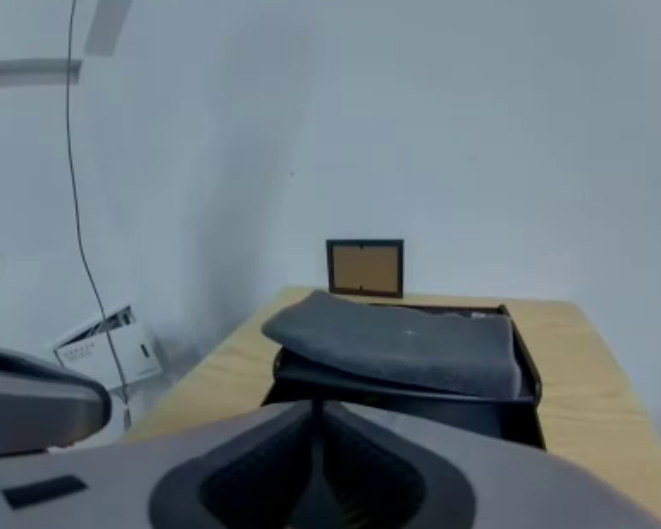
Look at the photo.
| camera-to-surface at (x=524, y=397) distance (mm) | 170 |
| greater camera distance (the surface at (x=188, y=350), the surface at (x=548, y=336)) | surface at (x=188, y=350) |
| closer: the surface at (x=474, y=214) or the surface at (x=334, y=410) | surface at (x=334, y=410) |
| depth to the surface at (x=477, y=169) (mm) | 380 |
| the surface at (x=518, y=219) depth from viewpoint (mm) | 379 |
